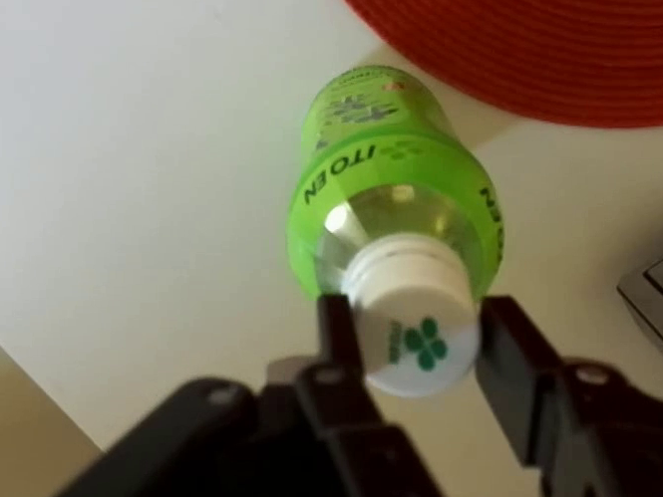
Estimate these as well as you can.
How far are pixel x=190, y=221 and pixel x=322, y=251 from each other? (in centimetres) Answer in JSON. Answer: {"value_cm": 19.8}
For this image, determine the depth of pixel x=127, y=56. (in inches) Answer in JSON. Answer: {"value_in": 13.6}
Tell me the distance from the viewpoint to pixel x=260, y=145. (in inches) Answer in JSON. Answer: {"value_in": 14.3}
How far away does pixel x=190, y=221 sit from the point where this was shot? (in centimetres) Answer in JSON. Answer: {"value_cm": 37.9}
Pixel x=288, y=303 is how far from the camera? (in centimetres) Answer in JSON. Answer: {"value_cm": 39.8}
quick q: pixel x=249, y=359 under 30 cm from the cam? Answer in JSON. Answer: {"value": false}
